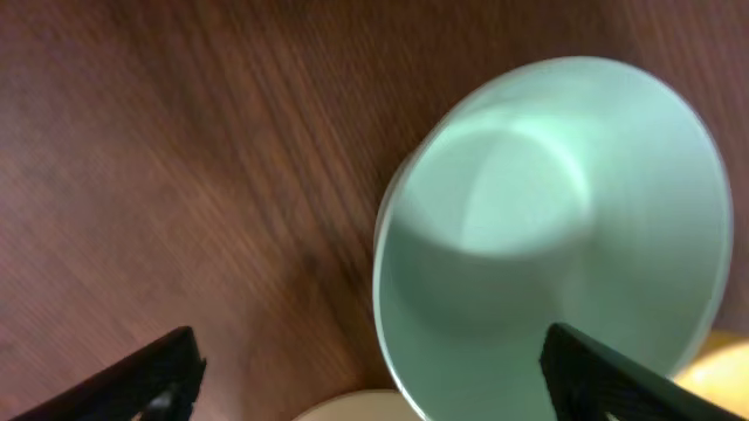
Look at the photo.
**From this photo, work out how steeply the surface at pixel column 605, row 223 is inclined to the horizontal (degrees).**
67°

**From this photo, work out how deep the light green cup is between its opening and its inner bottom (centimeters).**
5 cm

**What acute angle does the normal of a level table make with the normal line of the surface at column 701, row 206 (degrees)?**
86°

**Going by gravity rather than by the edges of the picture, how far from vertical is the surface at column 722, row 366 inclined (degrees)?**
84°

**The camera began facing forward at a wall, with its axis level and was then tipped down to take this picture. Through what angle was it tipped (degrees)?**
75°

